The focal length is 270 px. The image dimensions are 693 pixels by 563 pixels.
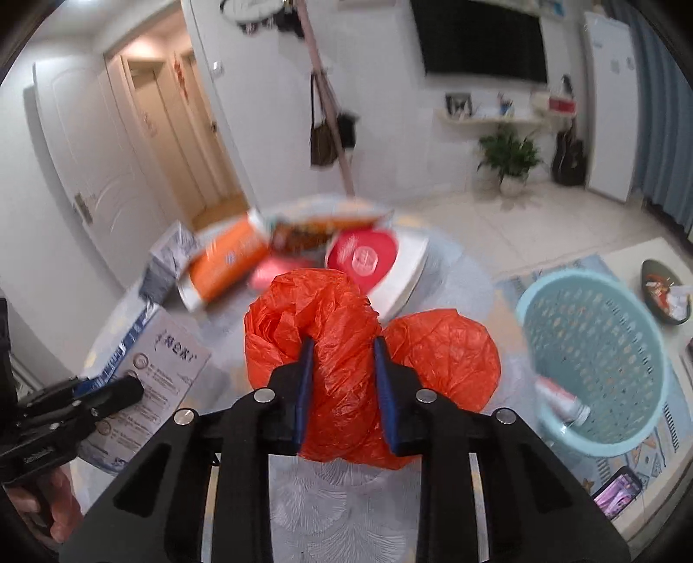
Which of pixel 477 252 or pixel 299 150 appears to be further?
pixel 299 150

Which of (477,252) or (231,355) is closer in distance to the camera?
(231,355)

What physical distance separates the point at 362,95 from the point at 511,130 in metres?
1.126

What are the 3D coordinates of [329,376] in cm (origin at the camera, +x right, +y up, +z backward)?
(-0.7, -3.7, -9.9)

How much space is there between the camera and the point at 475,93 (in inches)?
51.68

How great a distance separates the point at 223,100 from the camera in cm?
125.9

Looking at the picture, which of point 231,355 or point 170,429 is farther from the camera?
point 231,355

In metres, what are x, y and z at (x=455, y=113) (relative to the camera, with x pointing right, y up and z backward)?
(0.718, 1.103, -1.397)

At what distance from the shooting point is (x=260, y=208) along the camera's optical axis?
1.797 meters

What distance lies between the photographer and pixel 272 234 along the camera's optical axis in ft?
0.684

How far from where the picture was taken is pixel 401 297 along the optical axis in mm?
197

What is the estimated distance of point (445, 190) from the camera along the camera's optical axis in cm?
178.8

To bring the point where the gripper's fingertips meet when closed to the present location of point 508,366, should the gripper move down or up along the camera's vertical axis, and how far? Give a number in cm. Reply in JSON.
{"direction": "down", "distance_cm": 2.2}

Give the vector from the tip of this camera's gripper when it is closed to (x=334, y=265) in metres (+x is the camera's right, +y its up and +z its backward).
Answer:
(-0.011, 0.049, -0.083)

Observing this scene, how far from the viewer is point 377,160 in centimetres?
162.9

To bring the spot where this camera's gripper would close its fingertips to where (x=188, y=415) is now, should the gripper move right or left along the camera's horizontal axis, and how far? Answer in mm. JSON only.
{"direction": "left", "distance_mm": 48}

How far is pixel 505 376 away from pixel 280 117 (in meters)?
1.720

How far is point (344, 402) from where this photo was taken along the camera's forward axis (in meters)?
0.094

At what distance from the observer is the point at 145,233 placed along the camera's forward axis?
1.505 m

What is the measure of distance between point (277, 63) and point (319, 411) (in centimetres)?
174.9

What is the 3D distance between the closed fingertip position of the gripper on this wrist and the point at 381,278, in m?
0.088

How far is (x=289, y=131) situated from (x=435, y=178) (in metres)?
1.040

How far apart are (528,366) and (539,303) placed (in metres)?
0.205

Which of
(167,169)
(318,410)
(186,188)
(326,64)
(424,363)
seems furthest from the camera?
(186,188)

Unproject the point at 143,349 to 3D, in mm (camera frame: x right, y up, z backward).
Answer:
(-124, -41, -124)

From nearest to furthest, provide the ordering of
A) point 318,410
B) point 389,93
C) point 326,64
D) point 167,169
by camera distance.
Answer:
point 318,410
point 326,64
point 389,93
point 167,169

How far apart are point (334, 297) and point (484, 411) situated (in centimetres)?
11.6
